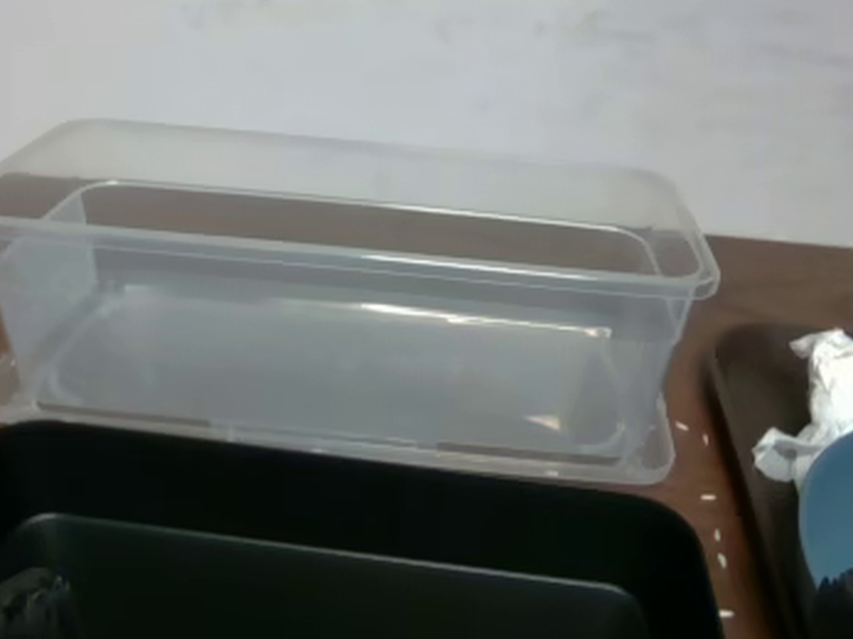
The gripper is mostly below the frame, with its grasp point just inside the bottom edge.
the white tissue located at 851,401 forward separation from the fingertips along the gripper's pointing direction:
25.9 centimetres
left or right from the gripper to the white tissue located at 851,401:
right
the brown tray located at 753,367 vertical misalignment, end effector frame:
down: 14.8 centimetres
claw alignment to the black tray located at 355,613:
left: 3.3 centimetres, then down: 14.9 centimetres
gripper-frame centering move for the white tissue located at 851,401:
right: 19.6 centimetres, then down: 12.7 centimetres
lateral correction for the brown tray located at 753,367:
right: 17.7 centimetres
